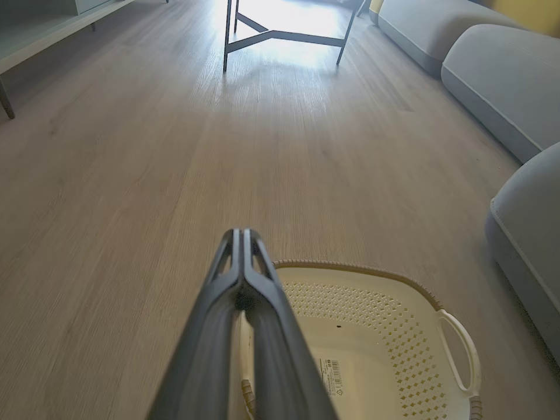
Comparing how far the spot at pixel column 472, row 315 and the spot at pixel column 380, row 164 are from the camera, the farther is the spot at pixel column 380, row 164.
In camera coordinates, the spot at pixel column 66, row 52 has a depth of 1.186 m.
The spot at pixel column 543, row 58 is at a depth of 1.036 m.
From the look of it, the spot at pixel column 308, row 272 is 0.455 m from the camera.
The depth of the spot at pixel column 297, row 178 is 0.853 m.
The distance of the spot at pixel column 472, row 315 from the spot at pixel column 543, row 58 is about 1.008 m.
The estimated depth of the spot at pixel column 75, row 121 from the camera is 0.862 m.
distance from the spot at pixel column 66, row 52 to the spot at pixel column 297, row 178 is roughly 1.272 m
